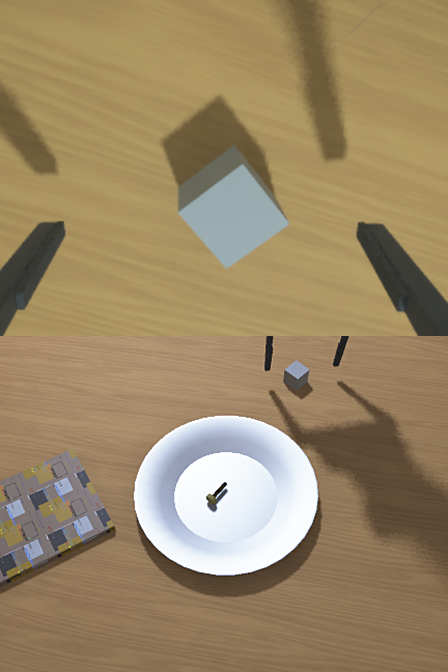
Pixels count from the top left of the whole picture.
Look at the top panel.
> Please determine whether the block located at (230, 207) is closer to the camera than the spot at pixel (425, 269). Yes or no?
yes
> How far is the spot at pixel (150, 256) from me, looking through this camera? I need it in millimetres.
191 millimetres
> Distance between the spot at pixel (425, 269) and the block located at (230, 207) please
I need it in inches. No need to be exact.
4 inches
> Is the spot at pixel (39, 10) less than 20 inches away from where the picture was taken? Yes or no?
yes
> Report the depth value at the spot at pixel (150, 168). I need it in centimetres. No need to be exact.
18 centimetres
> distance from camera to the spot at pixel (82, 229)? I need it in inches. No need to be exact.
7 inches
